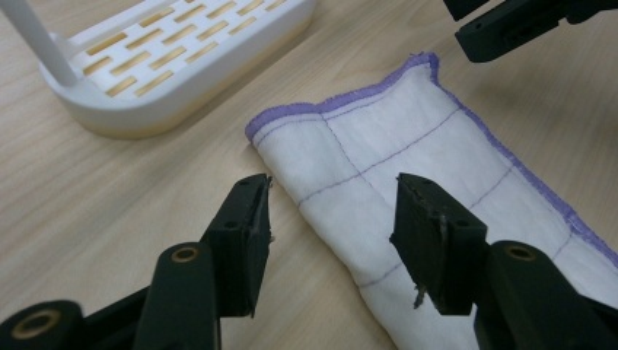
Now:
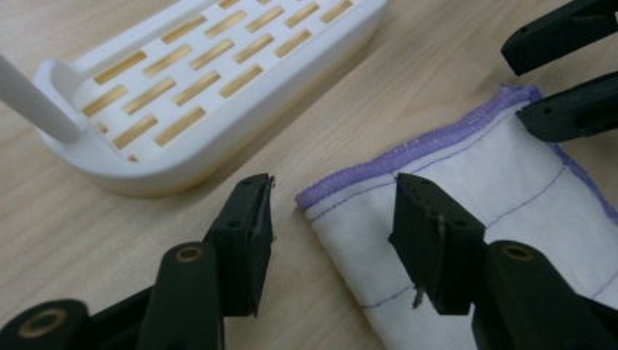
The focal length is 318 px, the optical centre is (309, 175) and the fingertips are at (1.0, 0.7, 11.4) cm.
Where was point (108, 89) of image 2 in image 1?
[97, 58]
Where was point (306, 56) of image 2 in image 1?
[252, 30]
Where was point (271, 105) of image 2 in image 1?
[225, 68]
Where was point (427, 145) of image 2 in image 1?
[349, 96]
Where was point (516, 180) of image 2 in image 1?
[419, 118]
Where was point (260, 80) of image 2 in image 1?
[215, 48]
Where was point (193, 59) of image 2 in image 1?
[164, 38]
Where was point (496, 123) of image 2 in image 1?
[403, 78]
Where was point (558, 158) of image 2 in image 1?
[453, 103]
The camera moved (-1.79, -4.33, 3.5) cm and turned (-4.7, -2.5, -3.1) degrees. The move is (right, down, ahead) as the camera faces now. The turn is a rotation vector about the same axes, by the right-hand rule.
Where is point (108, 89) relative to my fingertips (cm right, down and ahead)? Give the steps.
In image 1: (97, 58)
Lens distortion: small
Without the rotation = (97, 58) rotated by (4.7, 2.5, 3.1) degrees = (117, 20)
Shift in y = 20 - 89 = -69 px
Pixels from centre = 20 - 175 = -155 px
Depth = (focal length * move down - pixels from centre * move ahead) / shift = (318 * (-4.33) - (-155) * 3.5) / (-69) = (-1376.94 - (-542.5)) / (-69) = -834.44 / (-69) = 12.1 cm
Right of the camera = (x - centre x) * depth / focal length = (108 - 309) * 12.1 / 318 = -7.6 cm
Down from the camera = (y - centre y) * depth / focal length = (89 - 175) * 12.1 / 318 = -3.3 cm
From the fingertips = (right, down, depth) - fingertips = (-7.6, -3.3, 12.1) - (1.0, 0.7, 11.4) = (-8.6, -4.0, 0.7) cm
Between the fingers? no
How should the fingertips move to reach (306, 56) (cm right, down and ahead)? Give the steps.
In image 1: (252, 30)
Lens distortion: small
Without the rotation = (252, 30) rotated by (4.7, 2.5, 3.1) degrees = (273, -4)
Shift in y = -4 - 56 = -60 px
Pixels from centre = -4 - 175 = -179 px
Depth = (focal length * move down - pixels from centre * move ahead) / shift = (318 * (-4.33) - (-179) * 3.5) / (-60) = (-1376.94 - (-626.5)) / (-60) = -750.44 / (-60) = 12.5 cm
Right of the camera = (x - centre x) * depth / focal length = (306 - 309) * 12.5 / 318 = -0.1 cm
Down from the camera = (y - centre y) * depth / focal length = (56 - 175) * 12.5 / 318 = -4.7 cm
From the fingertips = (right, down, depth) - fingertips = (-0.1, -4.7, 12.5) - (1.0, 0.7, 11.4) = (-1.1, -5.4, 1.1) cm
Between the fingers? no
